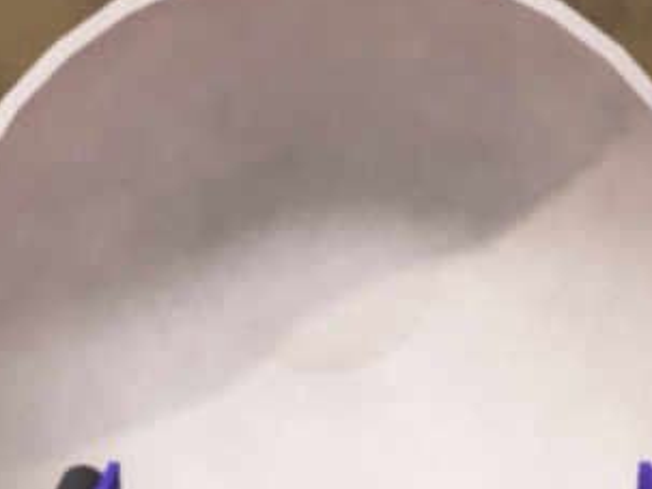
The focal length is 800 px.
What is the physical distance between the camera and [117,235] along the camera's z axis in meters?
0.19

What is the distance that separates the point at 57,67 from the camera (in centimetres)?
13.7

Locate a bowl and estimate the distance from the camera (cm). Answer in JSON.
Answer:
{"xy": [336, 306], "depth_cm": 21.2}

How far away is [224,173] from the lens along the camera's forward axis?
19.9cm

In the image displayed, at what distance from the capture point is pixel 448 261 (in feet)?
0.69

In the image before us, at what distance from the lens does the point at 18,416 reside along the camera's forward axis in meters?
0.17

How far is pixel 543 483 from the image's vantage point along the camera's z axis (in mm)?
195

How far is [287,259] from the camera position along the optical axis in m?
0.21

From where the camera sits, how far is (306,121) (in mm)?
195
